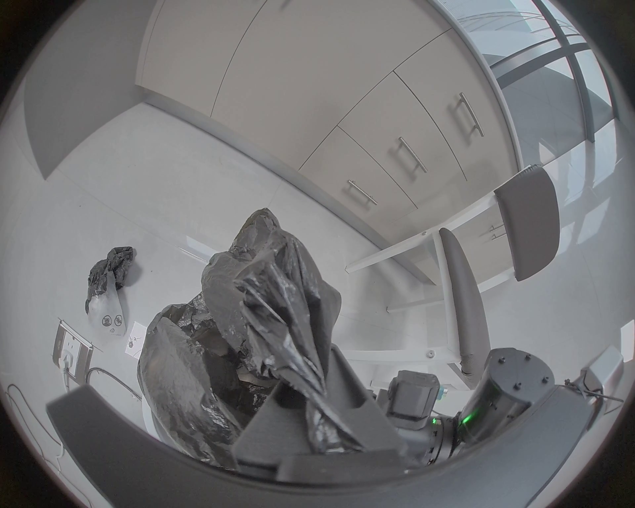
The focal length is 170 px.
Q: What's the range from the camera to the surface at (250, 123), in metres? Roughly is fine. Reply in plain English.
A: Its depth is about 0.45 m.
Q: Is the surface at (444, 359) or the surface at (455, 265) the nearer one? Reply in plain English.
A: The closer one is the surface at (444, 359).
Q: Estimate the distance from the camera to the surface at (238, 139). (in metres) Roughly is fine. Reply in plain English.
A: 0.55 m from the camera.
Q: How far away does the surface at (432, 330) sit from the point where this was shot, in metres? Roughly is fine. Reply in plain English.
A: Around 1.01 m.
